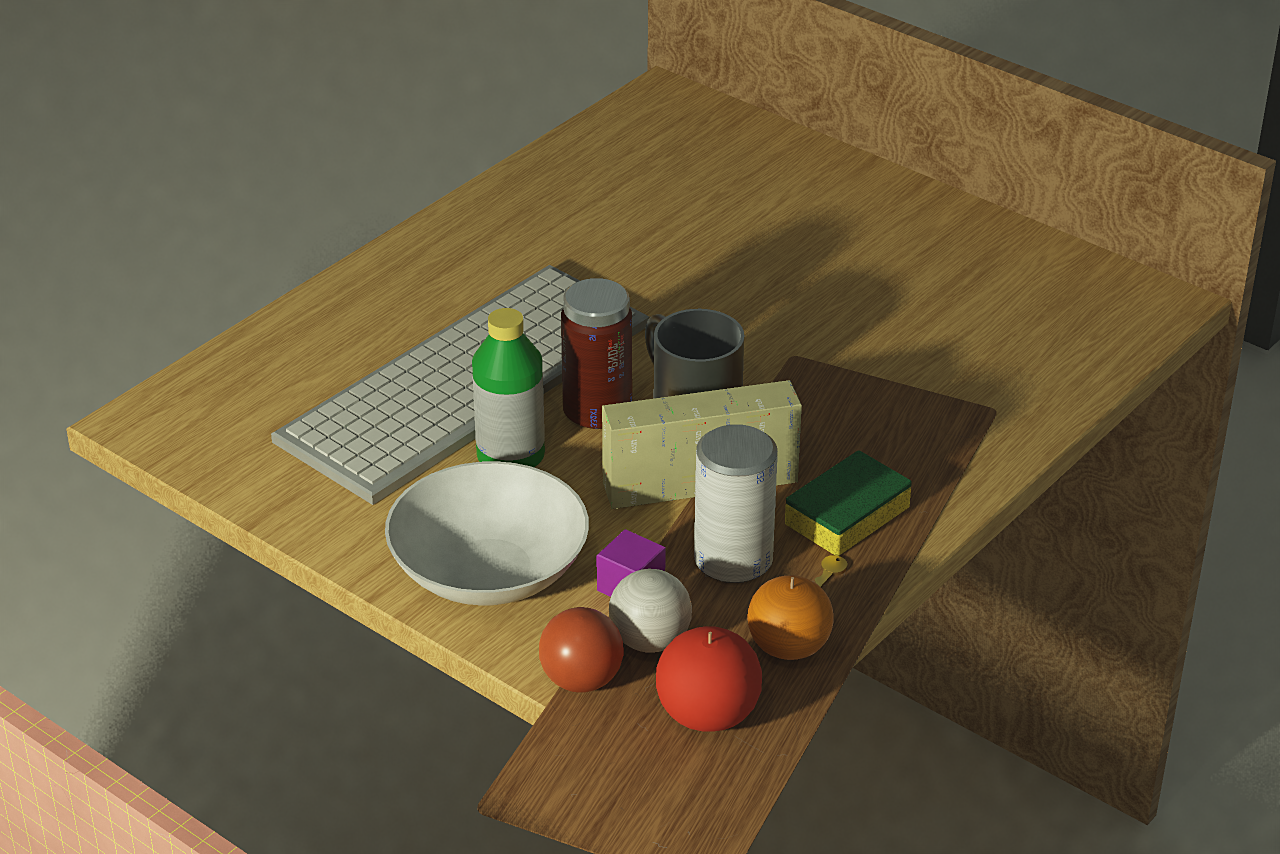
### please estimate depth for the bottle seen at x=508, y=393
Reply in plain English.
Its depth is about 2.15 metres.

### Depth reading at point x=505, y=775? Reply in plain English.
Estimated at 1.91 metres.

### Depth order question: does point x=215, y=629 come after the jar seen at x=595, y=349 going away from the camera? True or false?
True.

### When you look at this photo, can you tell me which of the two, point x=683, y=180 or the bowl seen at x=487, y=531, is positioned farther away from the camera that took it? Reply in plain English.
Point x=683, y=180 is more distant.

### If you measured from the camera, how much farther would point x=354, y=634 be than the mug seen at x=695, y=352? Reply in plain English.
0.83 metres behind.

### Estimate the distance between the camera and point x=662, y=358. Reply in plain English.
Depth: 2.20 metres.

